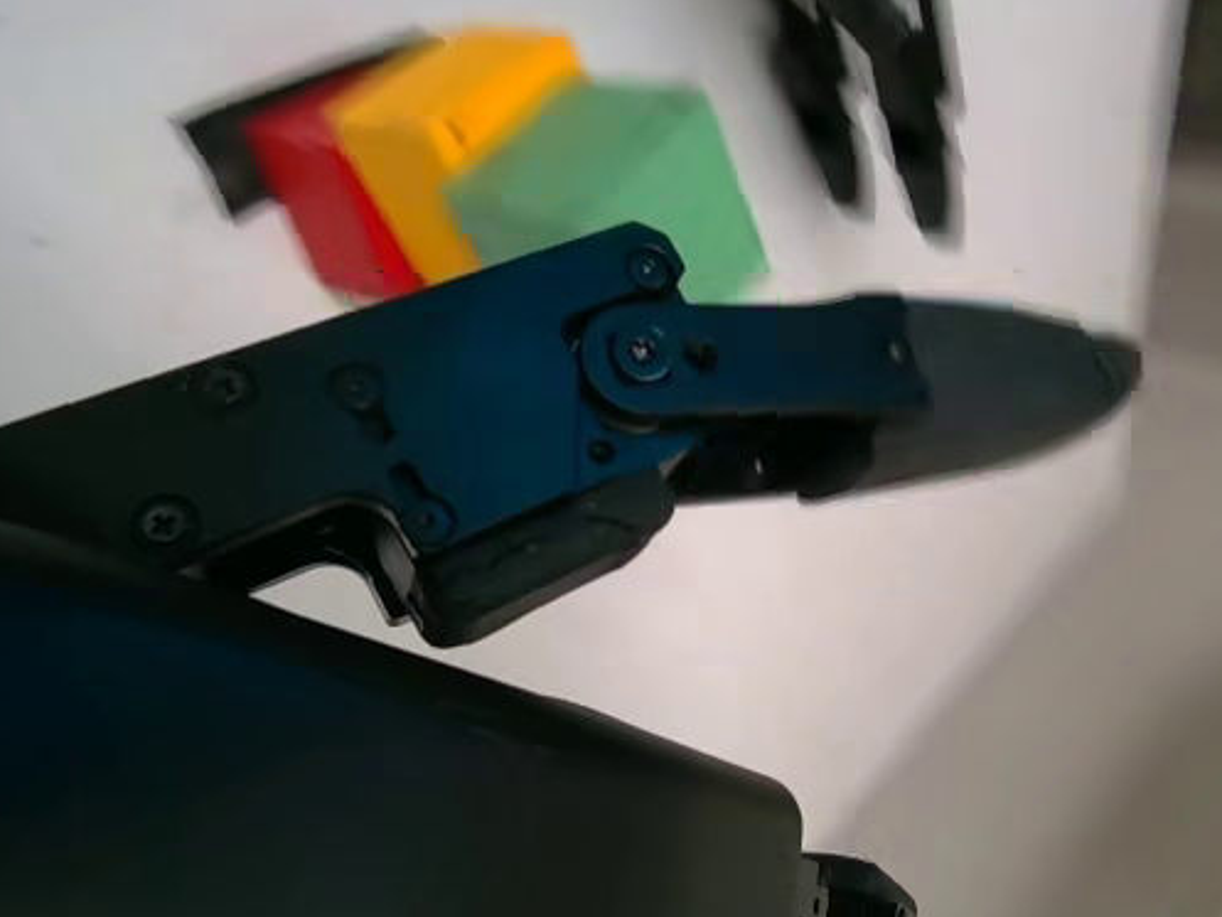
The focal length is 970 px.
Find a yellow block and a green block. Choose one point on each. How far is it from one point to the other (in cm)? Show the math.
Yellow block: at (421, 119), depth ≈ 22.5 cm
Green block: at (613, 156), depth ≈ 22.0 cm
Offset in the image plane ≈ 4.7 cm
Depth offset = 22.5 - 22.0 = 0.5 cm
Straight-line distance = √(offset in the image plane² + depth offset²) = √(4.7² + 0.5²) = 4.7 cm
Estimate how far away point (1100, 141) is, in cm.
67.9
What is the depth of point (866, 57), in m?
0.325
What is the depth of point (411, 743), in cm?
6.3
